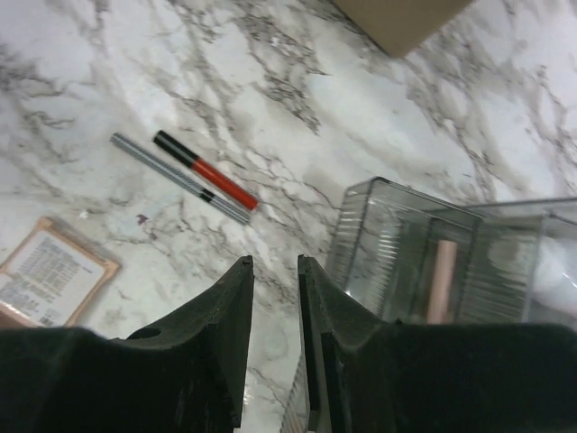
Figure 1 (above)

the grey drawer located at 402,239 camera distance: 0.339 metres
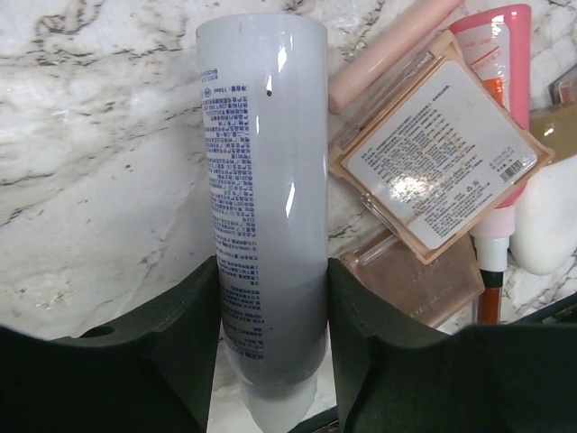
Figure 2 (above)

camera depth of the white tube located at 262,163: 0.107 metres
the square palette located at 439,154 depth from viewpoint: 0.147 metres
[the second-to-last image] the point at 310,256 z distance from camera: 0.322 metres
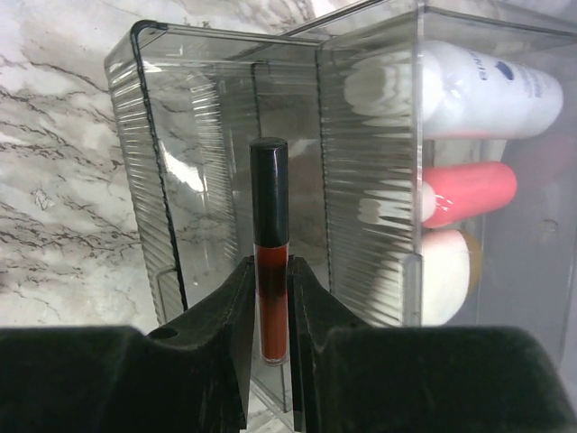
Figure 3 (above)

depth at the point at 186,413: 0.058 metres
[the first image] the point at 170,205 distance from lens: 0.300 metres
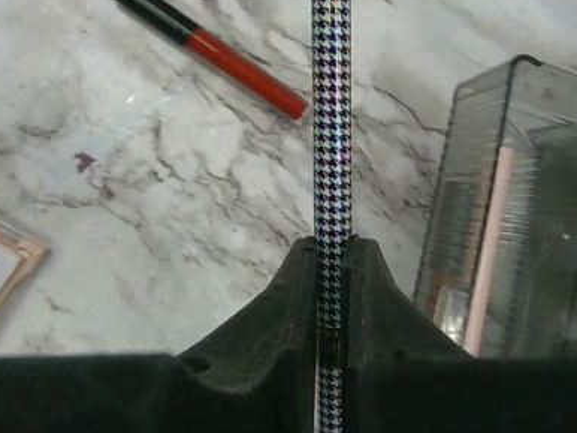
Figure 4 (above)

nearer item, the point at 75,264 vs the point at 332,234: the point at 332,234
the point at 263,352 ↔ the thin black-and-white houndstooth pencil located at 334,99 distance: 0.072 metres
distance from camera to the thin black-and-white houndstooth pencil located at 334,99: 0.136 metres
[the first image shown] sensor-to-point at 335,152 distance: 0.328 metres
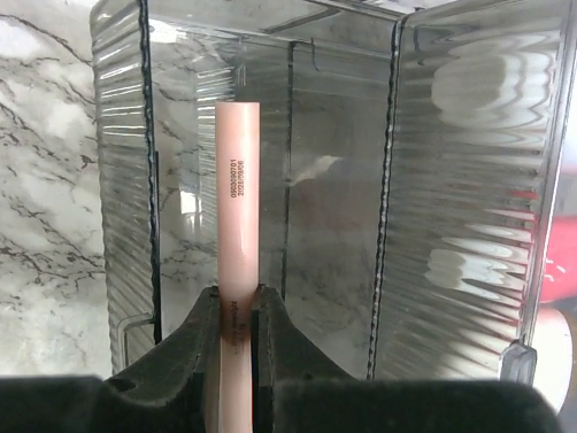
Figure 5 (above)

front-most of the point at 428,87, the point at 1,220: the point at 428,87
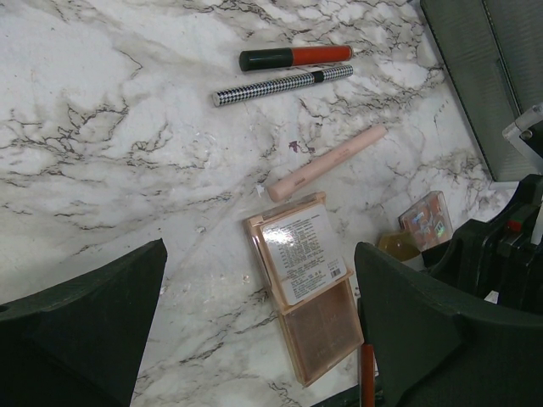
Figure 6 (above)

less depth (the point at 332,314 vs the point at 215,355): the point at 215,355
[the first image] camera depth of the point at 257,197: 0.314 metres
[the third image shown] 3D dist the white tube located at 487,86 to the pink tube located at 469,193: 0.060 metres
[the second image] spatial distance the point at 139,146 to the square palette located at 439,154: 0.120 metres
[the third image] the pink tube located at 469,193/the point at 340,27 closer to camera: the point at 340,27
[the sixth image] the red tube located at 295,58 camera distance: 0.243 metres
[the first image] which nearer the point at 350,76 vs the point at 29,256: the point at 29,256
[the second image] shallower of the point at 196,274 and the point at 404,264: the point at 196,274
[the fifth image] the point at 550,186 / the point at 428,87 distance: 0.044 metres
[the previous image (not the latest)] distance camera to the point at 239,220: 0.133 metres
